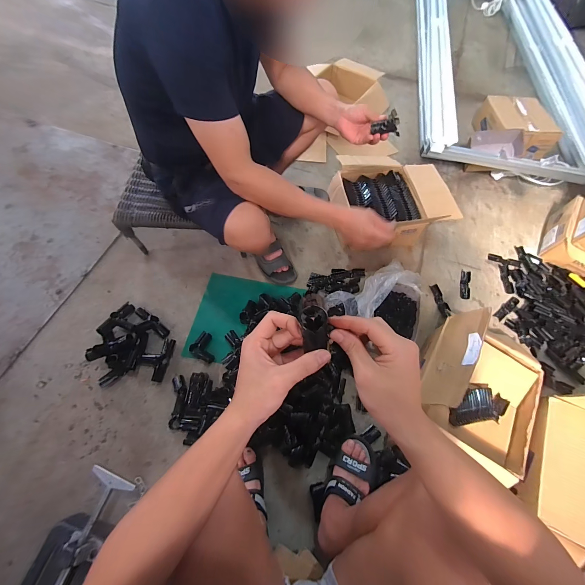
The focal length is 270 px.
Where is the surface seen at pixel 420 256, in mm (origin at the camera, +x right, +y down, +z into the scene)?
(515, -146, 1102)

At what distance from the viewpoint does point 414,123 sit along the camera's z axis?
1487 millimetres

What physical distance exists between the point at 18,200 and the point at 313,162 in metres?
1.266

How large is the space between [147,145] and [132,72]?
19.3cm

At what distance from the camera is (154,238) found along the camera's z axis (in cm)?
106.6

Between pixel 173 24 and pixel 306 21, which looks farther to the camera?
pixel 306 21

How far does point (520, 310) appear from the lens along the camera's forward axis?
98.2 centimetres

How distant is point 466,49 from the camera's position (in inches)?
75.08

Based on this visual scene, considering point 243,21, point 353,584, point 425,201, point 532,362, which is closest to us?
point 353,584

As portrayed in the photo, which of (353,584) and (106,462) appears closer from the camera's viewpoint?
(353,584)

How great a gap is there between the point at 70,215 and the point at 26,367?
1.996ft

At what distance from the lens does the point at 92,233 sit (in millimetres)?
1058

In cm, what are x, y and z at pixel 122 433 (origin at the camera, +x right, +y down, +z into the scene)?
(-46.9, 38.9, 75.6)

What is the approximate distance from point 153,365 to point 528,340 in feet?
4.058

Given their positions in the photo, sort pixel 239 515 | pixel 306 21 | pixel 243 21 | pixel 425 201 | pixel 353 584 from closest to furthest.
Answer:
1. pixel 239 515
2. pixel 353 584
3. pixel 243 21
4. pixel 306 21
5. pixel 425 201

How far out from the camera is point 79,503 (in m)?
0.686

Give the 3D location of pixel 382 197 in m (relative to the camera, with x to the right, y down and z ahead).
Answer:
(0.357, -0.379, 1.087)

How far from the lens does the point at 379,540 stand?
1.327 feet

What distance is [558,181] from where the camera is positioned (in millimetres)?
1284

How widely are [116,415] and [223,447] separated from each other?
65.8 centimetres

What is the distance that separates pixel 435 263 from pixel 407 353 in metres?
0.950

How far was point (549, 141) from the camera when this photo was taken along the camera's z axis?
1.307 metres

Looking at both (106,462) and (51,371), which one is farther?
(51,371)
